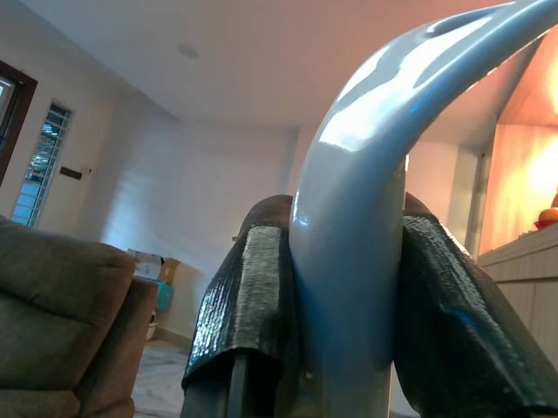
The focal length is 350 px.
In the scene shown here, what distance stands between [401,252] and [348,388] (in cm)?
3.0

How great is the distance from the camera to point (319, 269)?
6.2cm

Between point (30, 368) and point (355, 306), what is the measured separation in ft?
3.62

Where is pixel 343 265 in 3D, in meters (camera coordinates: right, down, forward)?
(0.011, 0.011, 0.060)

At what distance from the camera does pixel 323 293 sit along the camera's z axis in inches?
2.47

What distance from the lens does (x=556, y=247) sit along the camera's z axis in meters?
0.90

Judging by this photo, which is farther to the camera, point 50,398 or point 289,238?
point 50,398

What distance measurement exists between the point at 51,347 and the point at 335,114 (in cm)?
109.1

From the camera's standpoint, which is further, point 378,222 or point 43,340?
point 43,340

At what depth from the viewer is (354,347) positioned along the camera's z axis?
66 millimetres

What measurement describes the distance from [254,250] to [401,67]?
4.4 cm

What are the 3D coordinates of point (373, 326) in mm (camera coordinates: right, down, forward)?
(18, 23, 65)

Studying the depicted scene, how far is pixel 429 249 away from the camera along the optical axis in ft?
0.21

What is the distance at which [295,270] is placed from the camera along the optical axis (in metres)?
0.06

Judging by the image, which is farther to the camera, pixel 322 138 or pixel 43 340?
pixel 43 340

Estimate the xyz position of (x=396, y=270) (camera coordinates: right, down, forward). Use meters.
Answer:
(0.021, 0.012, 0.063)

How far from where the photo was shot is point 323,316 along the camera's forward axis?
64 mm

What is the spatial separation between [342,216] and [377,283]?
14 mm

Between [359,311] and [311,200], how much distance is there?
22 millimetres

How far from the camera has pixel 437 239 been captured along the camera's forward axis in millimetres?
65

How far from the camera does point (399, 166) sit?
57mm
